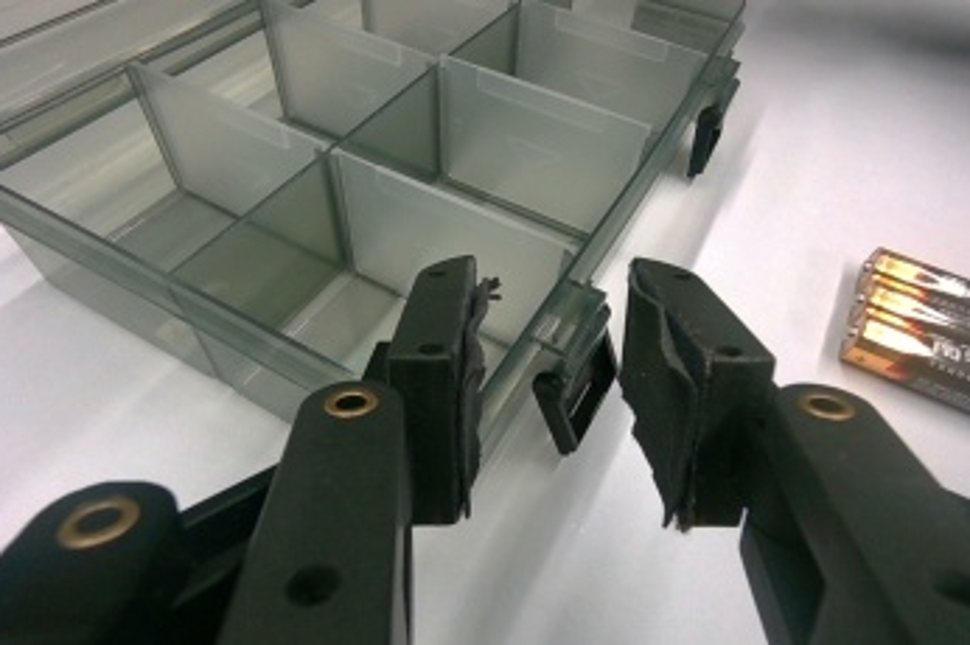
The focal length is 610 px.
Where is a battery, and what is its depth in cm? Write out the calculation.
Pixel: (929, 363)
Opposite edges: (945, 400), (967, 345)
Size in the image = sqrt((967 - 945)^2 + (400 - 345)^2) = 59 px
Physical size: about 1.6 cm
Distance = focal length * physical size / size in the image = 610 * 1.6 / 59 = 16.5 cm
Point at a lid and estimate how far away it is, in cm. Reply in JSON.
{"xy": [4, 49], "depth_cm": 22.6}
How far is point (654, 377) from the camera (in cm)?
9.5
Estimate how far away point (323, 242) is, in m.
0.155
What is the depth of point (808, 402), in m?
0.074
